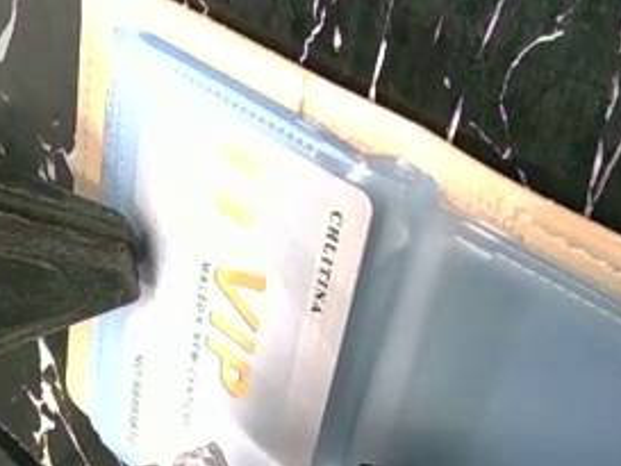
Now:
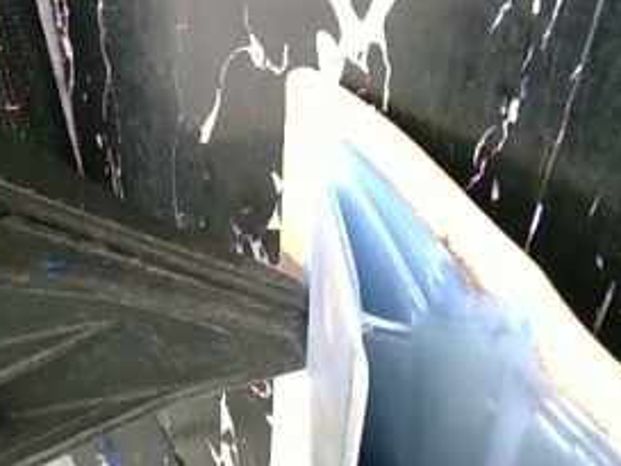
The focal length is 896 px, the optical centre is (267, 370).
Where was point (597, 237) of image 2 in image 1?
[442, 60]
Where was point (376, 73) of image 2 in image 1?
out of view
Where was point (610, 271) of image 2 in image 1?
[457, 88]
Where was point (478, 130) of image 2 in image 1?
out of view
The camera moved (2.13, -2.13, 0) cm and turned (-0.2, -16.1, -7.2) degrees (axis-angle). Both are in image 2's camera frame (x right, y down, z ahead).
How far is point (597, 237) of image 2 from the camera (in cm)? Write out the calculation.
Same point in image 1: (442, 60)
Lens distortion: small
With the camera's turn undone = (442, 60) rotated by (0.2, 16.1, 7.2) degrees = (771, 66)
Disparity in x = 771 - 597 = 174 px
Pixels from centre = 771 - 267 = 504 px
Depth = (focal length · move right - pixels from centre · move ahead) / disparity = (896 · 2.13 - 504 · 0) / 174 = (1908.48 - 0) / 174 = 1908.48 / 174 = 11.0 cm
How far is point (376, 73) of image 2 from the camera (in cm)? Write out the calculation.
Same point in image 1: out of view, so can't triangulate
Estimated depth ≈ 14.2 cm
